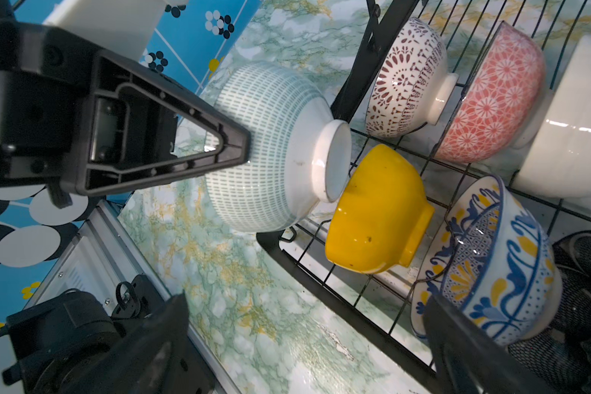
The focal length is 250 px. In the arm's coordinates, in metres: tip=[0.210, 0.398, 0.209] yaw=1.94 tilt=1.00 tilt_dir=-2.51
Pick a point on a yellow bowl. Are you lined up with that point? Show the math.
Yellow bowl: pixel (378, 210)
Spot straight below the gripper: (372, 308)
Offset right in the image ≈ 0.026 m
Offset up in the image ≈ 0.061 m
Image right, in the arm's axes = (cos(yaw), sin(yaw)) = (cos(1.94), sin(1.94)) = (-0.361, 0.933)
Image up, in the arm's axes = (-sin(yaw), cos(yaw)) = (-0.933, -0.361)
Move = offset right × image right + offset up × image up = 0.026 × (-0.361, 0.933) + 0.061 × (-0.933, -0.361) = (-0.066, 0.002) m
Target = tip + move = (0.210, 0.398) + (-0.066, 0.002) = (0.144, 0.400) m
Length of the move = √((-0.066)² + 0.002²) = 0.066 m
Lined up (within 0.02 m)? 0.066 ≥ 0.02, so no
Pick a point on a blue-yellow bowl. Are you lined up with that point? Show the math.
Blue-yellow bowl: pixel (491, 264)
Spot straight below the gripper: (372, 308)
Offset right in the image ≈ 0.080 m
Offset up in the image ≈ 0.019 m
Image right, in the arm's axes = (cos(yaw), sin(yaw)) = (cos(1.94), sin(1.94)) = (-0.361, 0.933)
Image up, in the arm's axes = (-sin(yaw), cos(yaw)) = (-0.933, -0.361)
Move = offset right × image right + offset up × image up = 0.080 × (-0.361, 0.933) + 0.019 × (-0.933, -0.361) = (-0.047, 0.068) m
Target = tip + move = (0.210, 0.398) + (-0.047, 0.068) = (0.163, 0.466) m
Length of the move = √((-0.047)² + 0.068²) = 0.083 m
Lined up (within 0.02 m)? 0.083 ≥ 0.02, so no
